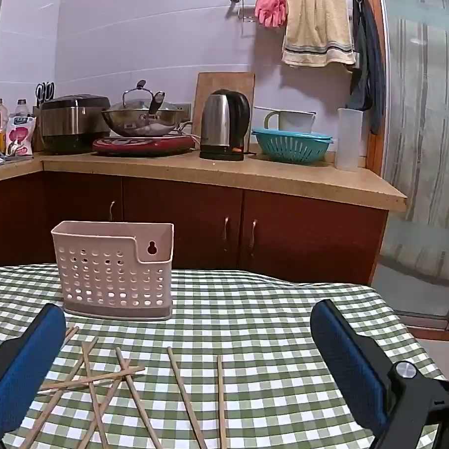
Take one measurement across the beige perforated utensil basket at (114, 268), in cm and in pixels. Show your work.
True span: about 15.4 cm
Opposite edges: (110, 317), (113, 222)
Apparent span = sqrt((113 - 110)^2 + (317 - 222)^2) = 95 px
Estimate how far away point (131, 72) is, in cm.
136.7
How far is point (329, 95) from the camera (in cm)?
105.2
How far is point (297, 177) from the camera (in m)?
0.703
